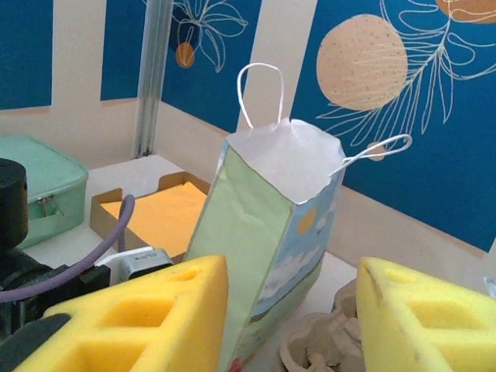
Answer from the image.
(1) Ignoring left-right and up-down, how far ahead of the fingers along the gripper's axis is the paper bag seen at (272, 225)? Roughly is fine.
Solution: Around 22 centimeters forward.
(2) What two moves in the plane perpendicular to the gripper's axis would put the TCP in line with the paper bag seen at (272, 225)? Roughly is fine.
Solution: To line the gripper up with the paper bag seen at (272, 225) in its own frame, it should move 2 centimeters to the left and 17 centimeters down.
